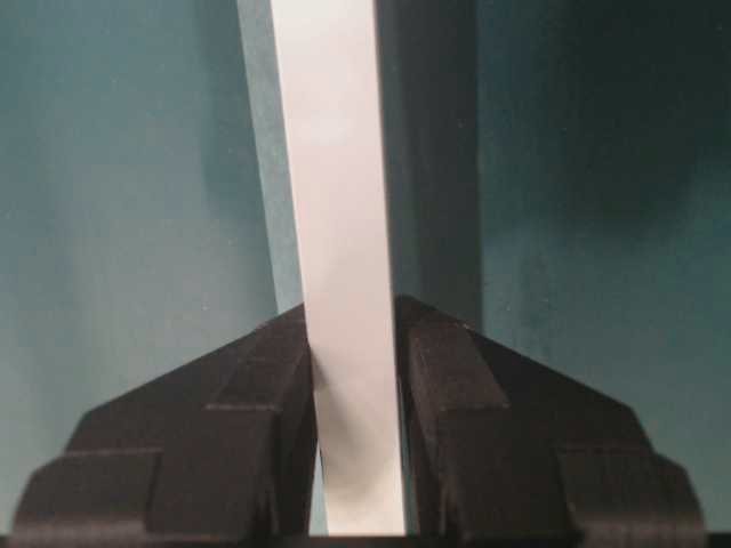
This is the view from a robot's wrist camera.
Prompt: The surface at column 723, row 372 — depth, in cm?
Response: 18.5 cm, roughly.

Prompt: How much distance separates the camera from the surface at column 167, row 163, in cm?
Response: The surface at column 167, row 163 sits about 16.9 cm away.

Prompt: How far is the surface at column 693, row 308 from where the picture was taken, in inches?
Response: Somewhere near 7.1 in.

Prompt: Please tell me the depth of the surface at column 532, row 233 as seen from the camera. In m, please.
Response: Around 0.173 m.

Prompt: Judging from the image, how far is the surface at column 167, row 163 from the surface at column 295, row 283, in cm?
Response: They're about 4.1 cm apart.

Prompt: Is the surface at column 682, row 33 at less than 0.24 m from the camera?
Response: Yes

